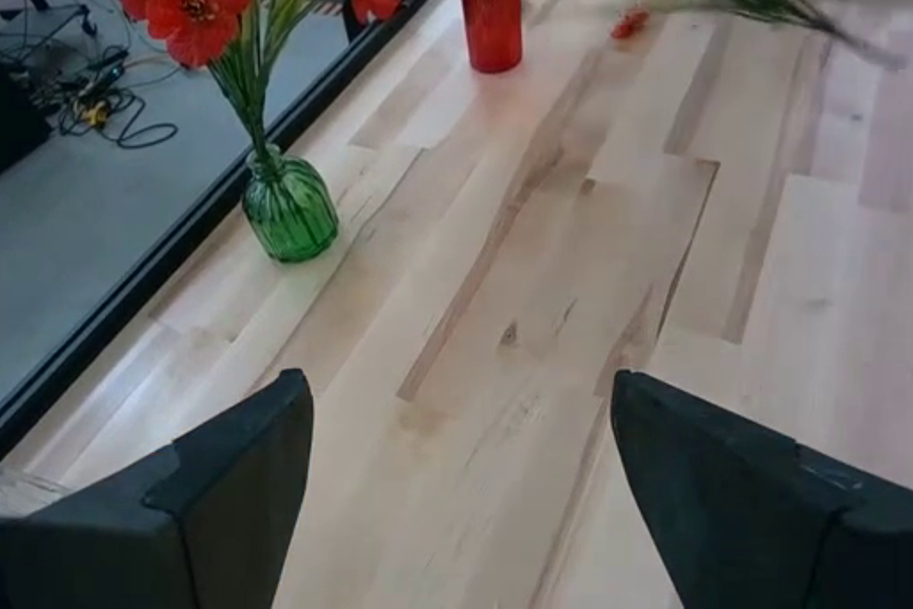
Operator: Suppose scene points in front of the lens get negative z values. Which object's z is the minimum of the two, the bloom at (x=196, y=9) or the green vase?
Robot: the green vase
Operator: Suppose a cable pulls the bloom and the green vase toward the lens at the same speed. Does the green vase arrive first?
Robot: no
Operator: Which side border of the image, right or left, has more space between it and the green vase?
Robot: right
